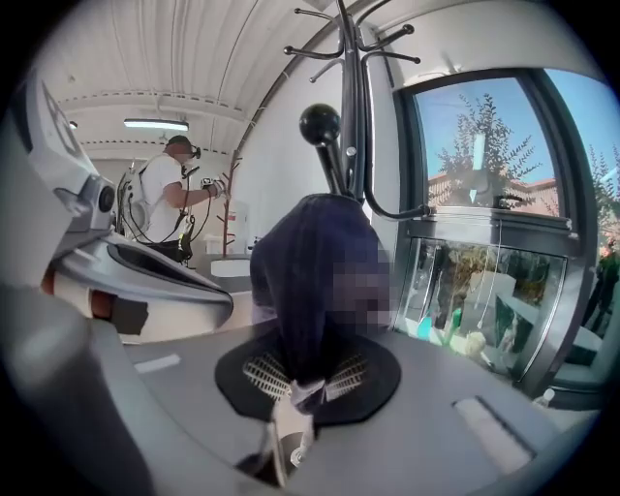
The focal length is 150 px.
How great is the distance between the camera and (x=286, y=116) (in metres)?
0.998

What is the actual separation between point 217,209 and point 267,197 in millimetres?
2551

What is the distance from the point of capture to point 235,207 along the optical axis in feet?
5.086

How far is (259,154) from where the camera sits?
55.57 inches

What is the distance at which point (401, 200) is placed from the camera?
0.523 m

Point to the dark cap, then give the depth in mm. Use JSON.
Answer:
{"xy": [308, 272], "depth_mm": 87}

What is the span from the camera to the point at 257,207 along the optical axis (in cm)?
131.0

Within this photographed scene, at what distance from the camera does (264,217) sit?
3.750 ft

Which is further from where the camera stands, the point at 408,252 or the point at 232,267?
the point at 232,267

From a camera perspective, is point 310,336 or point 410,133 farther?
point 410,133

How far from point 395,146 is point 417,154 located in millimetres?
113

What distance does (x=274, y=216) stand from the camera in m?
0.984

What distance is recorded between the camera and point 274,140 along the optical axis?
1.113m

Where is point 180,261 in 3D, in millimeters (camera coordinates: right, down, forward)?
(-2447, 286, 2186)

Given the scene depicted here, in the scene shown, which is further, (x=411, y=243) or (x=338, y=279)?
(x=411, y=243)

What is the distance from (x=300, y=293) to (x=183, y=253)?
10.574ft

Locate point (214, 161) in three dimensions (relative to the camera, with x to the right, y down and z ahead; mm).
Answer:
(-2460, -2139, 3000)

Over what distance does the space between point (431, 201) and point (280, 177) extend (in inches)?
34.97
